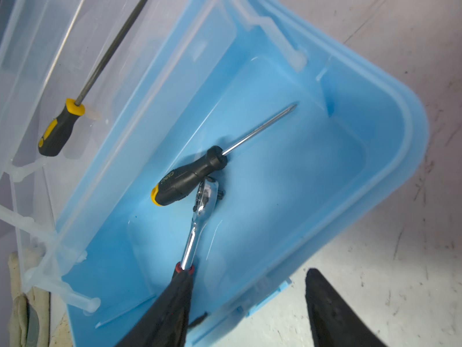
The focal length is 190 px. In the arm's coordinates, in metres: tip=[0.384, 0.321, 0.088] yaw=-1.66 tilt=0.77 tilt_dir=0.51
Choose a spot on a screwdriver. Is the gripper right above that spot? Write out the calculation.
Screwdriver: at (188, 177)
Going straight down, the gripper lands at: (288, 250)
Error right in the picture ≈ -0.088 m
Error up in the picture ≈ 0.056 m
Picture right, in the arm's axes = (cos(yaw), sin(yaw)) = (cos(-1.66), sin(-1.66)) = (-0.089, -0.996)
Picture up, in the arm's axes = (-sin(yaw), cos(yaw)) = (0.996, -0.089)
Move = error right × picture right + error up × picture up = -0.088 × (-0.089, -0.996) + 0.056 × (0.996, -0.089) = (0.064, 0.083) m
New position = tip + move = (0.384, 0.321) + (0.064, 0.083) = (0.448, 0.404) m
Distance to move = √(0.064² + 0.083²) = 0.105 m
Lined up (within 0.02 m)? 0.105 ≥ 0.02, so no
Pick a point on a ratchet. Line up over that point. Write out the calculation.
Ratchet: at (200, 210)
Going straight down, the gripper lands at: (288, 250)
Error right in the picture ≈ -0.079 m
Error up in the picture ≈ 0.028 m
Picture right, in the arm's axes = (cos(yaw), sin(yaw)) = (cos(-1.66), sin(-1.66)) = (-0.089, -0.996)
Picture up, in the arm's axes = (-sin(yaw), cos(yaw)) = (0.996, -0.089)
Move = error right × picture right + error up × picture up = -0.079 × (-0.089, -0.996) + 0.028 × (0.996, -0.089) = (0.035, 0.076) m
New position = tip + move = (0.384, 0.321) + (0.035, 0.076) = (0.419, 0.397) m
Distance to move = √(0.035² + 0.076²) = 0.084 m
Lined up already (within 0.02 m)? 0.084 ≥ 0.02, so no
